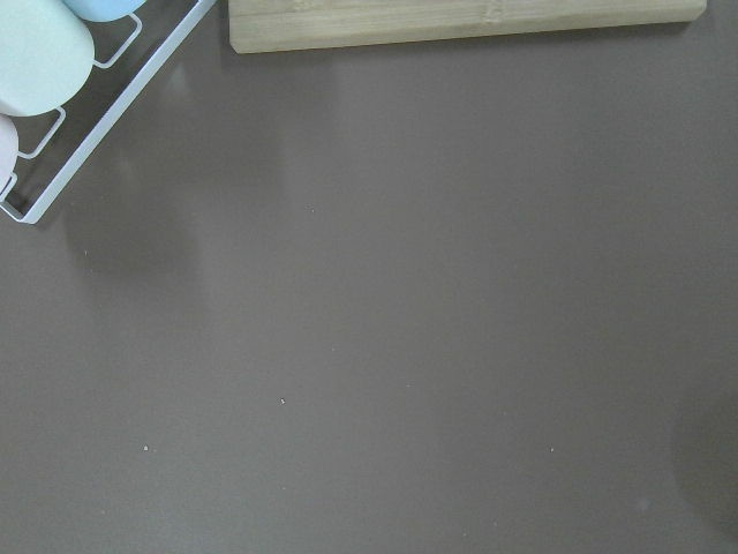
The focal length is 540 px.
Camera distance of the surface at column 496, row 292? 36.2 centimetres
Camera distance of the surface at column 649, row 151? 36.8 centimetres
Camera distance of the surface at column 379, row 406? 35.7 centimetres
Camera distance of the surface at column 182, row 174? 37.8 centimetres
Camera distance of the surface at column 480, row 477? 35.3 centimetres
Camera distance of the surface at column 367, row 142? 37.3 centimetres
